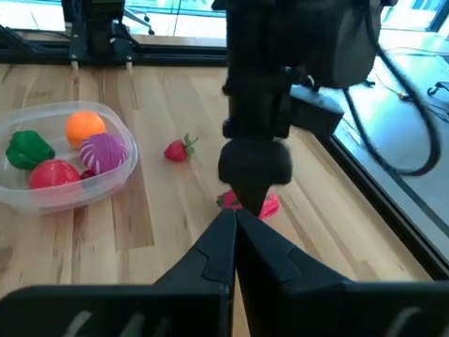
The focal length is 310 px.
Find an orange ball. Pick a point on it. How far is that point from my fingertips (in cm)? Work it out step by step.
Where the fingertips would meet: pixel (238, 222), depth ~ 10.9 cm
Orange ball: pixel (85, 124), depth ~ 40.9 cm
Forward = object depth - fingertip depth = 40.9 - 10.9 = 30.0 cm
Right of the fingertips ~ -17.7 cm
Down from the fingertips ~ -8.0 cm
Straight-line distance = sqrt(forward**2 + right**2 + down**2) = sqrt(30.0**2 + (-17.7)**2 + (-8.0)**2) = 35.7 cm
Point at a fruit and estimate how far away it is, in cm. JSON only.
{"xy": [54, 173], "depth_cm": 33.9}
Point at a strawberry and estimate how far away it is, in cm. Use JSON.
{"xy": [179, 151], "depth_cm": 45.1}
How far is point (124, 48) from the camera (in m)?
0.665
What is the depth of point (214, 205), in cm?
40.7
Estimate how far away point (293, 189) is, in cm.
45.6
